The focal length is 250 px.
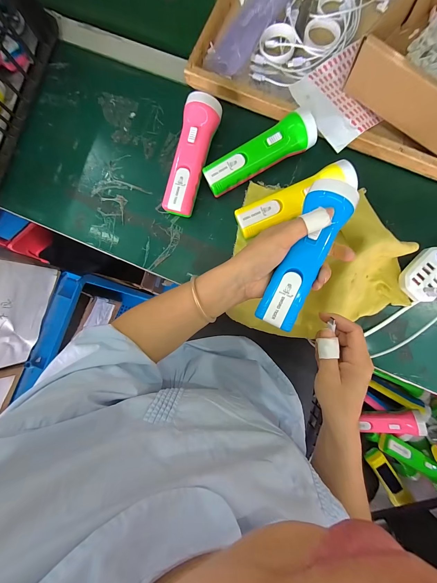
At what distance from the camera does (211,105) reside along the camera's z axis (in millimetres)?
351

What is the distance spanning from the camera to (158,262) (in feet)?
1.242

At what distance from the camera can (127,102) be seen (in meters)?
0.398

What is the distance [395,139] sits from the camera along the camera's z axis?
362 millimetres

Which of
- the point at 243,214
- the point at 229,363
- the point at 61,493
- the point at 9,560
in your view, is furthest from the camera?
the point at 229,363

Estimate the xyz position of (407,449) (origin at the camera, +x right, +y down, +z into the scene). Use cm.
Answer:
(42.9, 35.9, 56.6)

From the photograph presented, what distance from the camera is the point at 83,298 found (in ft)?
2.663

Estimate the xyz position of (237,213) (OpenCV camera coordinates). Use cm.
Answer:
(2.6, -10.9, 34.8)

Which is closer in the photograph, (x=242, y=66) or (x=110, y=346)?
(x=110, y=346)

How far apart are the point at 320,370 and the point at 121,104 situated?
0.487m

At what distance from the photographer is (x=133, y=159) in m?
0.393

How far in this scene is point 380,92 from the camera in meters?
0.336

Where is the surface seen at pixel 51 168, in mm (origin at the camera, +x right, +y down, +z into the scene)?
(-266, -196, 396)

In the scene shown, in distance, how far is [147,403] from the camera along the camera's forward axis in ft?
0.799

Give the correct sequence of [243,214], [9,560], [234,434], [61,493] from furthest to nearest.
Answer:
[243,214], [234,434], [61,493], [9,560]

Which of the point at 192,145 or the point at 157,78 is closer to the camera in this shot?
the point at 192,145

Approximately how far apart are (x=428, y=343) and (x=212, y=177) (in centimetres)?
38.2

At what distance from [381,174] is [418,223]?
9.4 cm

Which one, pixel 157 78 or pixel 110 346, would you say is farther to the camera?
pixel 157 78

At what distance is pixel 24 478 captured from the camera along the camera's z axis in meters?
0.144

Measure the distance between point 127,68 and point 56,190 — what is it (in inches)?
9.04

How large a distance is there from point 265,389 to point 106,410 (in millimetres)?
293

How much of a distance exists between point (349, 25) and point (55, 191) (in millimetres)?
514
